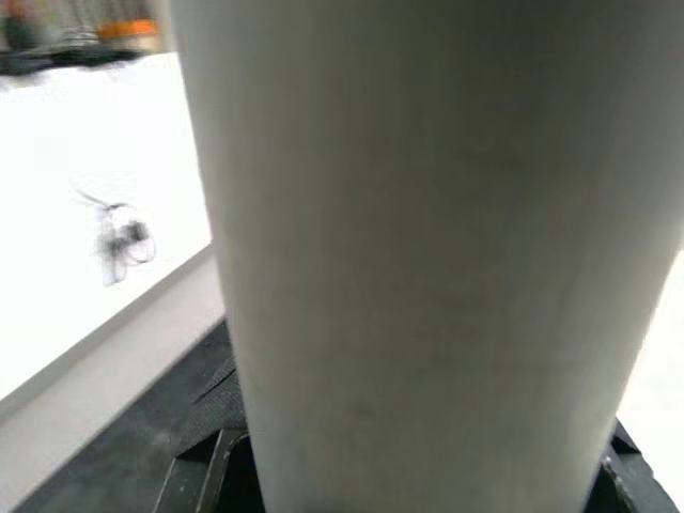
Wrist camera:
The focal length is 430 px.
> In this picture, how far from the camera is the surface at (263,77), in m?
It's 0.047 metres away.
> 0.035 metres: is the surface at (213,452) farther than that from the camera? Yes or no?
Yes
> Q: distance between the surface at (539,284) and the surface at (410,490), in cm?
About 3.5 centimetres, straight-line.
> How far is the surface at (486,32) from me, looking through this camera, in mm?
I'd say 41 millimetres.
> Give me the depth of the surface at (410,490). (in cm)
It's 6.1 centimetres away.
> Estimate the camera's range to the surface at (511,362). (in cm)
Roughly 5.2 centimetres from the viewpoint.
